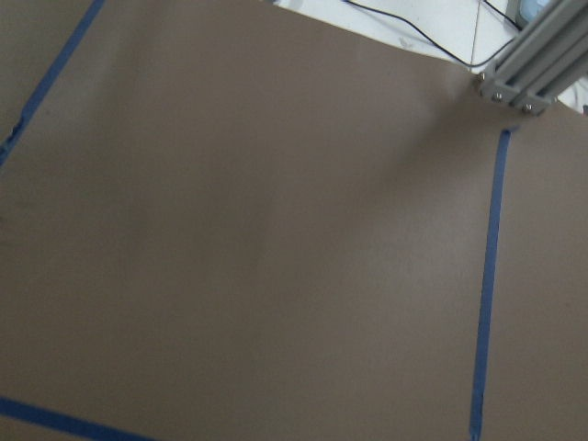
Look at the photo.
The estimated depth of the point at (38, 101) from the camera is 34.1 cm.
From where the picture was taken, the point at (147, 217) is about 32.6 cm away.
Relative to the camera, the point at (430, 300) sits at a depth of 34.3 cm.
The estimated depth of the point at (312, 139) from the camera is 37.6 cm.
Taking the point at (358, 410) as the reference, the point at (481, 271) is farther away by 5.6 cm.
The camera's distance to the point at (353, 174) comes out to 37.1 cm.
The point at (358, 410) and the point at (430, 300) sit about 10.3 cm from each other.
